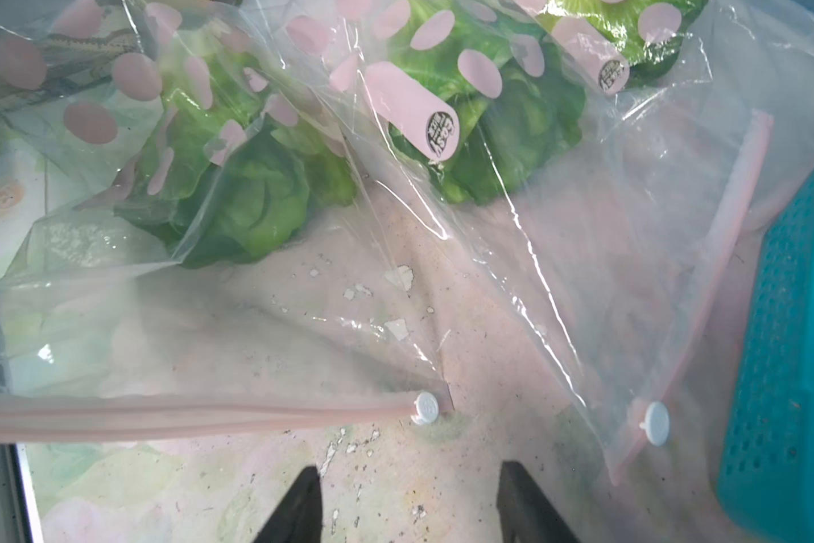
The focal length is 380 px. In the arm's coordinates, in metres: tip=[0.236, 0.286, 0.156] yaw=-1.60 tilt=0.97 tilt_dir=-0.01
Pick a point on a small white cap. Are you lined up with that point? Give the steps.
Small white cap: pixel (425, 415)
Spot straight below the gripper: (409, 484)
Gap right in the image ~ 0.009 m
Gap up in the image ~ 0.034 m
Image right, in the arm's axes = (cos(yaw), sin(yaw)) = (cos(-1.60), sin(-1.60)) = (-0.029, -1.000)
Image up, in the arm's axes = (-sin(yaw), cos(yaw)) = (1.000, -0.029)
Move = gap right * image right + gap up * image up = 0.009 * (-0.029, -1.000) + 0.034 * (1.000, -0.029) = (0.034, -0.010) m
Target = tip + move = (0.236, 0.286) + (0.034, -0.010) = (0.270, 0.276) m
Length of the move = sqrt(0.034**2 + (-0.010)**2) = 0.035 m
Lined up (within 0.02 m)? 0.035 >= 0.02, so no
